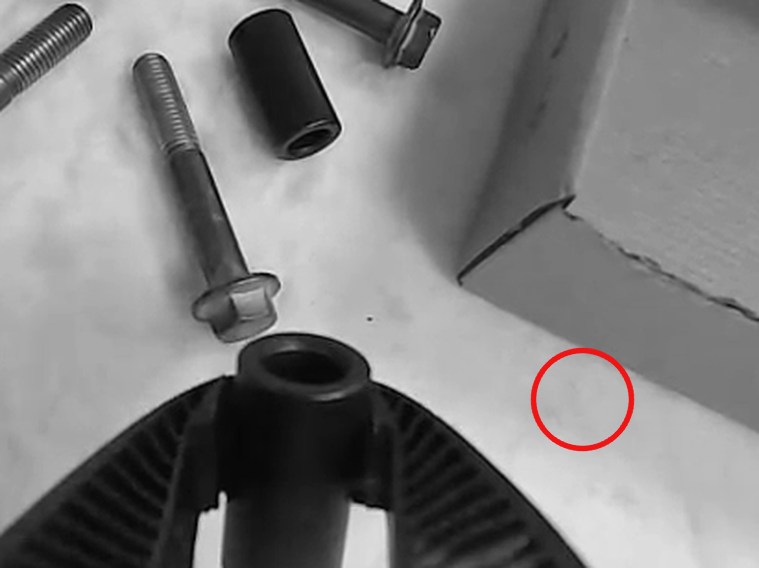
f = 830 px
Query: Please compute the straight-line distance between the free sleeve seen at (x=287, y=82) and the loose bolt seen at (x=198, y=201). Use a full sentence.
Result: The distance separating the free sleeve seen at (x=287, y=82) and the loose bolt seen at (x=198, y=201) is roughly 3.7 cm.
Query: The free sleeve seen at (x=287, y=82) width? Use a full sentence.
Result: For the free sleeve seen at (x=287, y=82), the width is 1.7 cm.
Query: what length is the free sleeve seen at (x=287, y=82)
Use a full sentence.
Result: Measured end to end, the free sleeve seen at (x=287, y=82) is approximately 3.7 cm.
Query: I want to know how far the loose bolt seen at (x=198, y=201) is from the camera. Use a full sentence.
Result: The loose bolt seen at (x=198, y=201) sits 19.4 cm from the camera.
